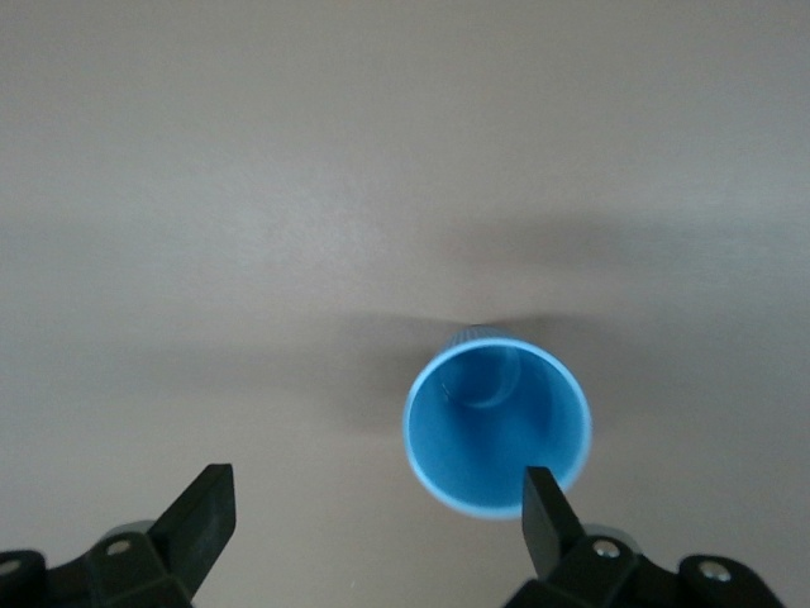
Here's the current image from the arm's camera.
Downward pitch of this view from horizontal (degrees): 81
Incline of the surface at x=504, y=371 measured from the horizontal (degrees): 2
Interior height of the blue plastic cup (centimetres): 10.4
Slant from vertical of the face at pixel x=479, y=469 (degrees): 3
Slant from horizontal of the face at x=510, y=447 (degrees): 84
